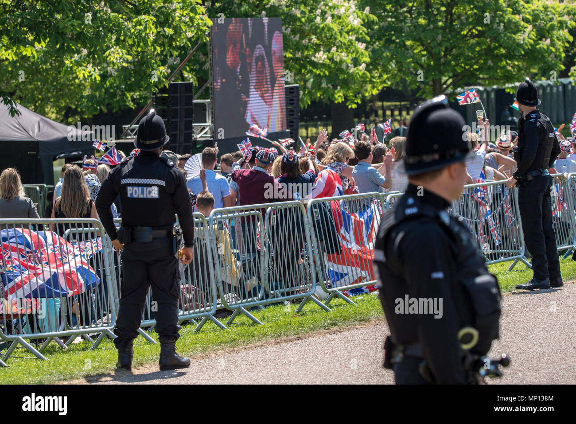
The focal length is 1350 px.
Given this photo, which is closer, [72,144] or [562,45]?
[72,144]

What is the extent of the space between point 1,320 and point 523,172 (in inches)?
264

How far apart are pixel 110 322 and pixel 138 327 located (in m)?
1.93

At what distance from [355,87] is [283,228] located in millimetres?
39248

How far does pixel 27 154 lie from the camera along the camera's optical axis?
120 ft

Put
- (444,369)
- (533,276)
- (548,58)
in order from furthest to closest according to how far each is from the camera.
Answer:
1. (548,58)
2. (533,276)
3. (444,369)

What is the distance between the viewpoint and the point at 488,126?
72.5 feet

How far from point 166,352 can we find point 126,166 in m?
1.66

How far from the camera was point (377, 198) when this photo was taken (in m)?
17.7

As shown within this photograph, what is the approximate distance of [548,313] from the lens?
47.6 ft

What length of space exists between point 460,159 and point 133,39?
2566cm

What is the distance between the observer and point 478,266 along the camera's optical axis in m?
5.06

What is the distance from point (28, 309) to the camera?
42.2ft

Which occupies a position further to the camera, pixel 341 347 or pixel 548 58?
pixel 548 58

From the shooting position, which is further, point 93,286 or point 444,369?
point 93,286

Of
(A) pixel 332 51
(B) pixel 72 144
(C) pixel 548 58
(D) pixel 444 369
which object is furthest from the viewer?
(C) pixel 548 58

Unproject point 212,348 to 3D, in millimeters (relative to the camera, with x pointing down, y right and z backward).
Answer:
(1335, -737, -13211)

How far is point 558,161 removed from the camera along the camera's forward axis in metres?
24.6

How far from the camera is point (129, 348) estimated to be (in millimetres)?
11898

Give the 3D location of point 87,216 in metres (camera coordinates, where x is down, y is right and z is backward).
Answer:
(0.06, -2.46, -16.58)

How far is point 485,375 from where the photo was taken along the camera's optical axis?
532 cm

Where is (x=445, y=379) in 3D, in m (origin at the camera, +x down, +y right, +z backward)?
(0.60, 0.57, -4.87)

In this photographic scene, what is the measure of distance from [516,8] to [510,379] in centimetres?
5155
